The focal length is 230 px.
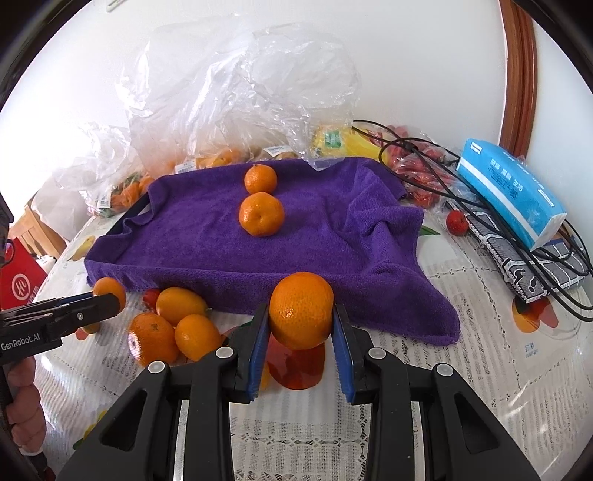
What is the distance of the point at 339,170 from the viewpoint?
0.280m

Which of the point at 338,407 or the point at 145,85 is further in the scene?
the point at 145,85

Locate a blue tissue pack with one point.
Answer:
(513, 192)

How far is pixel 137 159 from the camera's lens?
0.855 ft

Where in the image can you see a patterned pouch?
(521, 273)

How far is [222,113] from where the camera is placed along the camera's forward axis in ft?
0.830

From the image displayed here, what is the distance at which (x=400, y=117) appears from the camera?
13.62 inches

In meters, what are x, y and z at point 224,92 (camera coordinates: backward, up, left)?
(-0.221, 0.200, 0.095)

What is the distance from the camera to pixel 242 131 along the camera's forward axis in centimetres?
28.9

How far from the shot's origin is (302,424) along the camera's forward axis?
4.19 inches

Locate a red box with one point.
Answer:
[22,281]

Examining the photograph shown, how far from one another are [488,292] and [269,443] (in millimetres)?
203

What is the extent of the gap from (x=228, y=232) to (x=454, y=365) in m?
0.242

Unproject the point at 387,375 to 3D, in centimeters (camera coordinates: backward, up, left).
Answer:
(-6.4, -4.1, -2.9)

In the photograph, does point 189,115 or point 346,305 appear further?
point 189,115

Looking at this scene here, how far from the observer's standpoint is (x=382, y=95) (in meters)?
0.321

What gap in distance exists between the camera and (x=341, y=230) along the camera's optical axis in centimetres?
21.7

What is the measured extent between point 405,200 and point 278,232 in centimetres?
15.8

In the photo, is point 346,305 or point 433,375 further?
point 346,305

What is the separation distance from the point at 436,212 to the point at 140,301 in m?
0.336
